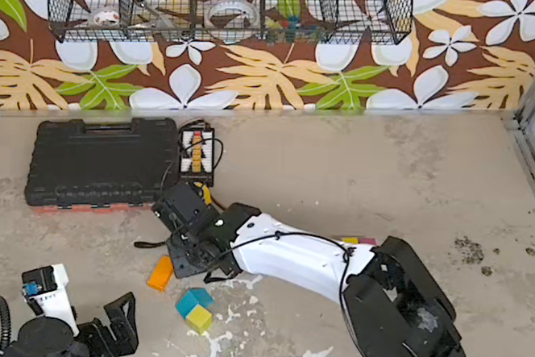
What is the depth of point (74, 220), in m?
1.060
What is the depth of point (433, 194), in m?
1.109
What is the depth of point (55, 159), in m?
1.090
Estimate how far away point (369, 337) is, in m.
0.590
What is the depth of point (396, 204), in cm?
110.0
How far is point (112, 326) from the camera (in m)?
0.725
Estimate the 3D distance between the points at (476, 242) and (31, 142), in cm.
82.8
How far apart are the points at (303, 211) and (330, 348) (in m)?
0.259
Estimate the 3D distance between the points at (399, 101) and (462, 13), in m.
0.227
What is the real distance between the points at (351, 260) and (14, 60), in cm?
83.0
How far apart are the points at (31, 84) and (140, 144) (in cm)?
28.6
